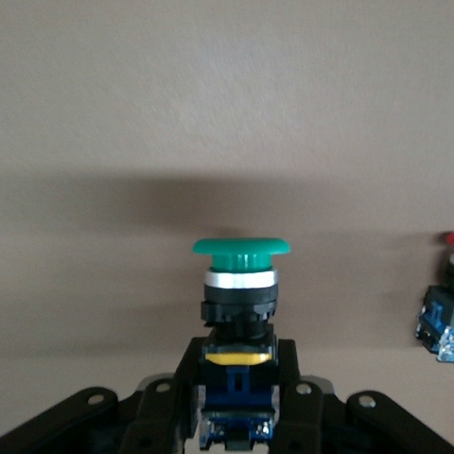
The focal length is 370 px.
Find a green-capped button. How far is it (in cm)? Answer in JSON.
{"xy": [239, 251], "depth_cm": 14.1}
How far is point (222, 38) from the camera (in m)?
0.20
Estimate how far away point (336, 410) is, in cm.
11.3
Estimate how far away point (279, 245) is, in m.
0.15
